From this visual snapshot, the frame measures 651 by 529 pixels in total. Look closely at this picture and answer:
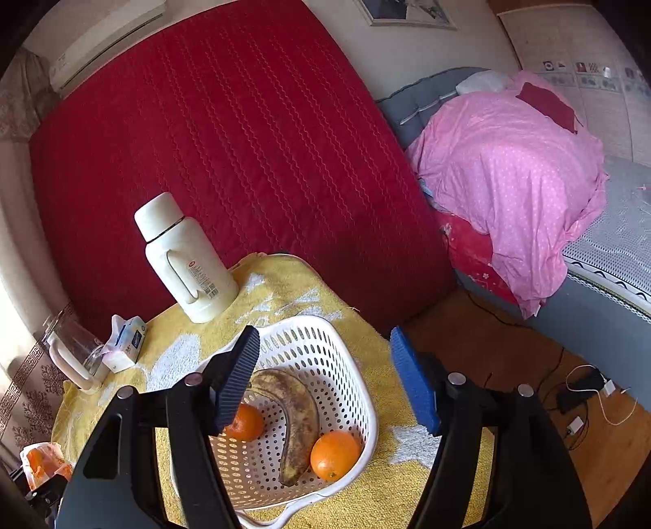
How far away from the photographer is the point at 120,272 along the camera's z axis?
2.721 ft

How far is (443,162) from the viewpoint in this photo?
1014 millimetres

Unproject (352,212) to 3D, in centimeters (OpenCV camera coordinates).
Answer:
(12.5, -22.2, 100.2)

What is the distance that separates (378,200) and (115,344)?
1.037 meters

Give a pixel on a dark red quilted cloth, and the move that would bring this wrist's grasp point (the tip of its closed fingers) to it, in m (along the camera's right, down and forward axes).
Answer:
[244,142], offset (-0.310, -0.530, 0.745)

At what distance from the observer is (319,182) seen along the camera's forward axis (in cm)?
96.1

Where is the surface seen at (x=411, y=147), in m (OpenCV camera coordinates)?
(0.482, -0.648, 1.190)

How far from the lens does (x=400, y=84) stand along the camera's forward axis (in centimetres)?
118.0

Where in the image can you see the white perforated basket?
(344, 376)

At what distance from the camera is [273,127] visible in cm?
88.8

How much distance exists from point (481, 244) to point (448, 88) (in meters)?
1.194

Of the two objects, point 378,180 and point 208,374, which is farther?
point 378,180

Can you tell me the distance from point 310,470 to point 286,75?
123.8 centimetres

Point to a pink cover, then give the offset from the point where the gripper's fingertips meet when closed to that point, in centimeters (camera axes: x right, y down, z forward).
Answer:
[509,171], offset (63.8, -36.4, 50.4)

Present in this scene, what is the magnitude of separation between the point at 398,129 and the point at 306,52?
25.29 inches

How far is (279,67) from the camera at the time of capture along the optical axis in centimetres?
84.1

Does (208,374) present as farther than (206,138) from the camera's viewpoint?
No

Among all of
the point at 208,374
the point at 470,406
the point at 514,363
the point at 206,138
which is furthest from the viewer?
the point at 206,138

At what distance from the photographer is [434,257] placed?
1115mm

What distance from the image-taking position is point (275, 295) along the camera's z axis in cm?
40.8
